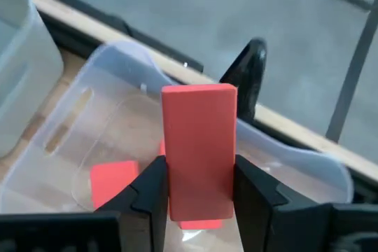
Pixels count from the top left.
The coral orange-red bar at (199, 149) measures 2.8cm across.
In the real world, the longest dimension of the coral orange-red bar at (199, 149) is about 5.8cm.
